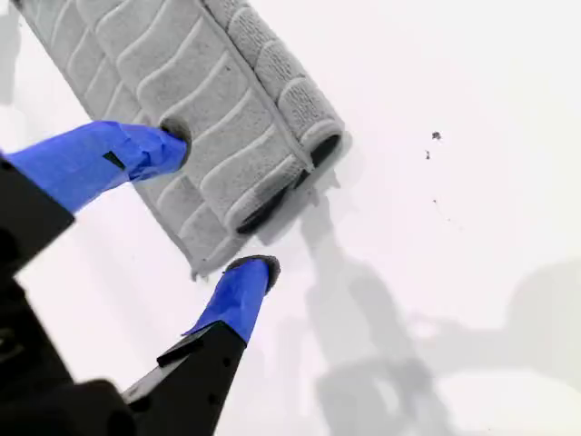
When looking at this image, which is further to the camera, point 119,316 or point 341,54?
point 119,316

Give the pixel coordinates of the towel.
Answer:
[181, 73]

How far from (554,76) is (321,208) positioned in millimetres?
106

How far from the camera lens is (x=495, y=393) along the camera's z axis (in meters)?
0.169

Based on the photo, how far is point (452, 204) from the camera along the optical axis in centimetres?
16.8

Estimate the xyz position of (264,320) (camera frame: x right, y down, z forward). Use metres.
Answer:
(-0.016, 0.057, 0.229)

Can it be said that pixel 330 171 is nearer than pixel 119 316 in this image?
Yes

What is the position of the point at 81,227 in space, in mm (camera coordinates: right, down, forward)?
(-161, 7, 311)

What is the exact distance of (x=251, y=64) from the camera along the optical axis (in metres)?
0.183

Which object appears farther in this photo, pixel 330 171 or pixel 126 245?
pixel 126 245

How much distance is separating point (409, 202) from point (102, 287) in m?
0.238

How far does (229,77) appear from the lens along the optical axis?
188 millimetres

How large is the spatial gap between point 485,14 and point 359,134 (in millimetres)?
64

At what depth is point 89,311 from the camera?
31.7 centimetres

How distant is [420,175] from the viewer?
17.3cm

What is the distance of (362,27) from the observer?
17.4cm

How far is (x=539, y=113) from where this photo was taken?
0.486 feet

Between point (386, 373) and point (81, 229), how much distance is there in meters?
0.244
